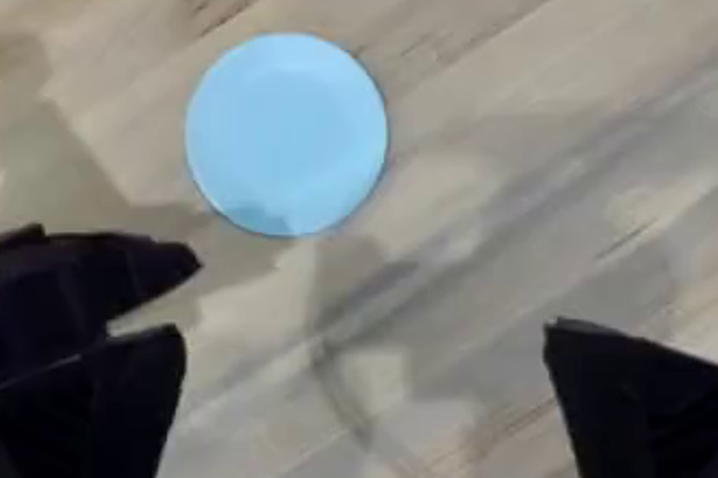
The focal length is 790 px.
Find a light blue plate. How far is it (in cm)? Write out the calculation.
Position in the image: (285, 116)
Edges: (185, 135), (387, 135)
Apparent span = 387 - 185 = 202 px
True span ≈ 11.5 cm
Distance = focal length * true span / apparent span = 790 * 11.5 / 202 = 45.0 cm
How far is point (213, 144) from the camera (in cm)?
45.2
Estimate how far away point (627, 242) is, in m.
0.452
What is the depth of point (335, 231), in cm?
45.6
